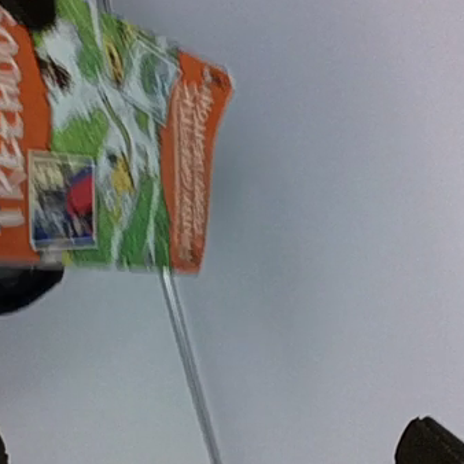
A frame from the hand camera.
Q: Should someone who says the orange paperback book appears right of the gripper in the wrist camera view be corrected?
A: yes
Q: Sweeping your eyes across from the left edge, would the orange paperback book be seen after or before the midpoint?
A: before
